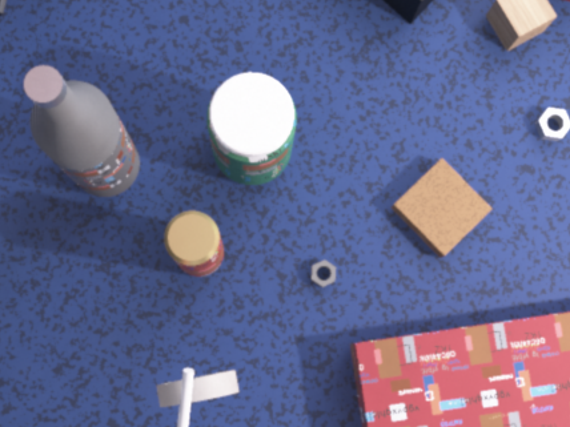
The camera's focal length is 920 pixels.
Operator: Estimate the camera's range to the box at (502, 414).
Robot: ~94.2 cm
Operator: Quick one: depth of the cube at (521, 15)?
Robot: ~101.3 cm
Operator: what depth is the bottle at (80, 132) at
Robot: ~80.3 cm
